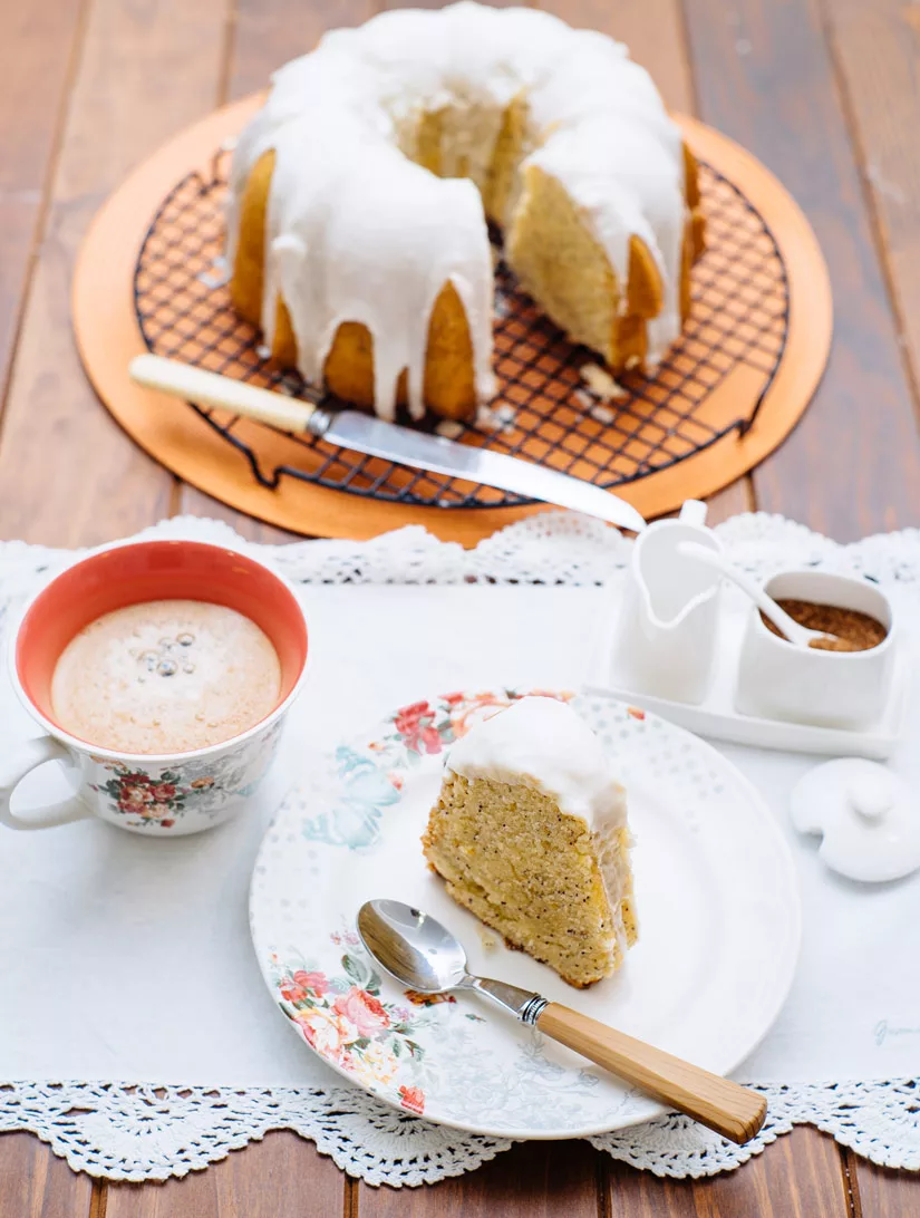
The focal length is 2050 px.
longest extent of the white frothy drink: 0.088 meters.
est. distance the white ceramic condiment caddy located at (x=775, y=683) to the spoon located at (x=591, y=1040): 0.184 meters.
real distance the white floral plate located at (x=470, y=1042) to the cake knife located at (x=385, y=438): 0.331 meters.
